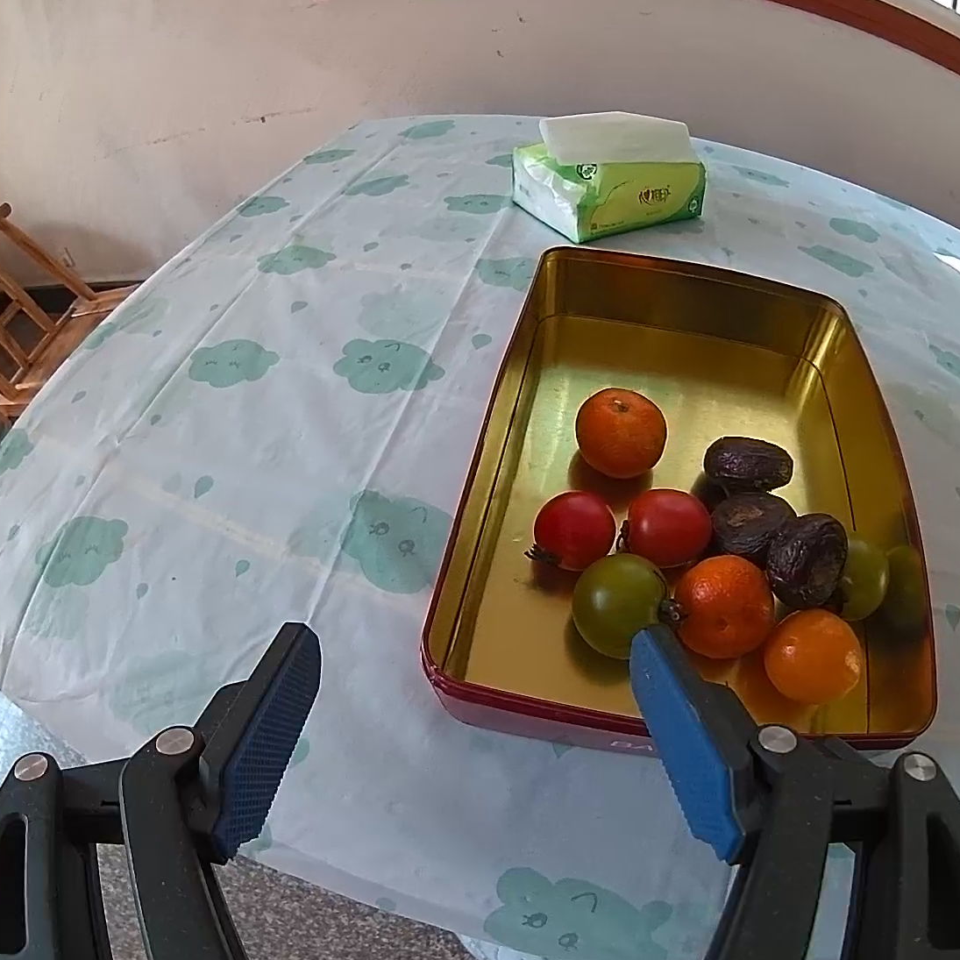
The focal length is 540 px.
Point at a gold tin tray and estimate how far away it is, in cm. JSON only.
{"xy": [728, 352], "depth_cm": 28.6}
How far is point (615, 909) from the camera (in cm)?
13.8
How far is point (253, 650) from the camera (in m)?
0.203
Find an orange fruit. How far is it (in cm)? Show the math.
Pixel: (621, 430)
Edges: (577, 412), (661, 454)
Apparent size = √((661 - 577)² + (454 - 412)²) = 94 px
Real size ≈ 4.0 cm
Distance from the camera = focal length · real size / apparent size = 540 · 4.0 / 94 = 23.0 cm
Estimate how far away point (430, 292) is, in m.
0.336
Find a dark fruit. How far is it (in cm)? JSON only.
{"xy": [807, 558], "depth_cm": 15.8}
